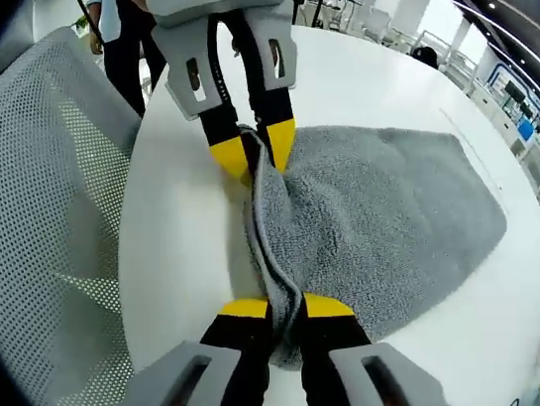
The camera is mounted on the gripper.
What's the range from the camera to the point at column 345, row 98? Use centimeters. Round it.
25 centimeters
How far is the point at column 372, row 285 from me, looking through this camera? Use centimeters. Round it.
12 centimeters
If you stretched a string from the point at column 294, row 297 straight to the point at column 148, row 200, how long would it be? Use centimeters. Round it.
13 centimeters
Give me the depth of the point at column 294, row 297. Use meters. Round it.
0.10 meters
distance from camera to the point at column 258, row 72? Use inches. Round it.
4 inches
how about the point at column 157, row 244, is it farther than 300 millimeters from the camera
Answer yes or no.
no
